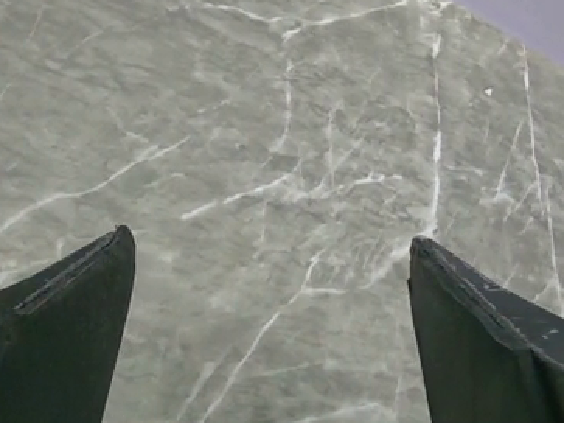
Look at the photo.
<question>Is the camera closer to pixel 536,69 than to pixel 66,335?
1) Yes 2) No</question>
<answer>2</answer>
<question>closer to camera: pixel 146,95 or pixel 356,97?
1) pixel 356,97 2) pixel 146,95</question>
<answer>2</answer>
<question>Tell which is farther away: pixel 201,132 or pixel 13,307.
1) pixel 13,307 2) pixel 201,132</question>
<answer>2</answer>
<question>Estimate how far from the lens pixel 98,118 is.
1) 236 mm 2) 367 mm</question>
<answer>2</answer>
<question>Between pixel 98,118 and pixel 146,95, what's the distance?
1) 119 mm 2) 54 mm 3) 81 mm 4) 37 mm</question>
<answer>4</answer>
